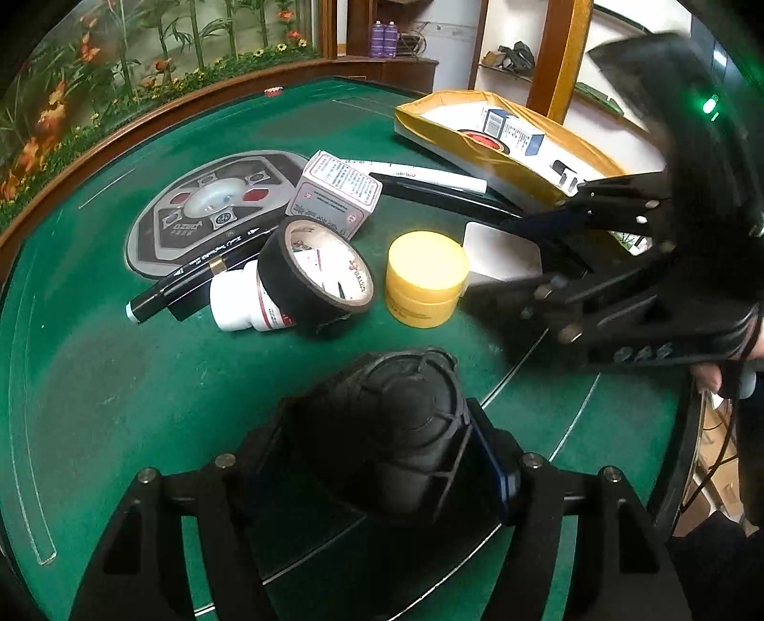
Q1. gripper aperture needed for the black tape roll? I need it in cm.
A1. roughly 5.0 centimetres

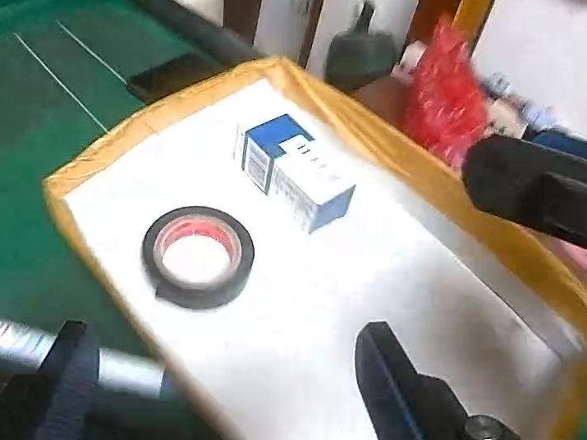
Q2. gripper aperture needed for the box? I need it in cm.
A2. roughly 4.4 centimetres

